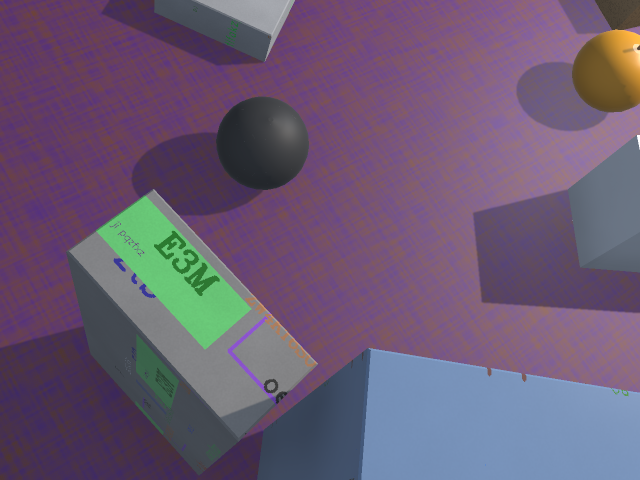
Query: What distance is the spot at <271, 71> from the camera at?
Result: 49.3 cm
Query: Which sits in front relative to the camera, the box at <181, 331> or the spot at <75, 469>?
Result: the box at <181, 331>
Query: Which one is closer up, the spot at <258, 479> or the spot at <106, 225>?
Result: the spot at <106, 225>
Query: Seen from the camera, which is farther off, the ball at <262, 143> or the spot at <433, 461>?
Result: the ball at <262, 143>
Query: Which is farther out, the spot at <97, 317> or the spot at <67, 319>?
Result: the spot at <67, 319>
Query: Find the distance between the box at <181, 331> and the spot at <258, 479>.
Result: 16.9 cm
